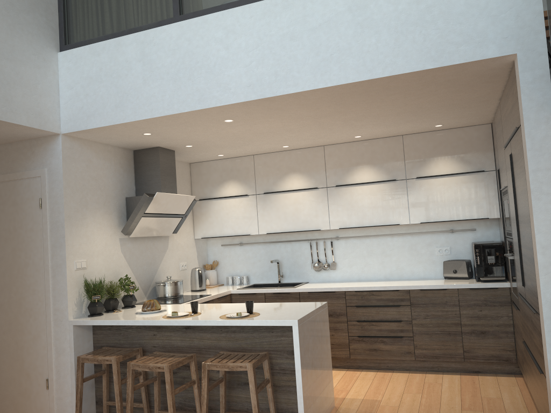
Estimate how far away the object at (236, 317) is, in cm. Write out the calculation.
Edge pixels: (219, 317), (259, 314)
True span ~ 29.9 cm
Span in the image = sqrt((259 - 219)**2 + (317 - 314)**2) = 40 px
Focal length ~ 480 px
Distance from the camera = focal length * true span / span in the image = 480 * 29.9 / 40 = 358.8 cm
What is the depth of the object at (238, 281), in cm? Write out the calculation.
Edge pixels: (226, 280), (248, 280)
True span ~ 27.6 cm
Span in the image = 248 - 226 = 22 px
Distance from the camera = focal length * true span / span in the image = 480 * 27.6 / 22 = 602.2 cm
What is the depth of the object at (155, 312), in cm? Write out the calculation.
Edge pixels: (135, 311), (166, 311)
True span ~ 26.7 cm
Span in the image = 166 - 135 = 31 px
Distance from the camera = focal length * true span / span in the image = 480 * 26.7 / 31 = 413.4 cm
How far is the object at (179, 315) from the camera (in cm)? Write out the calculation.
Edge pixels: (165, 315), (189, 314)
True span ~ 18.4 cm
Span in the image = sqrt((189 - 165)**2 + (315 - 314)**2) = 24 px
Distance from the camera = focal length * true span / span in the image = 480 * 18.4 / 24 = 368.0 cm
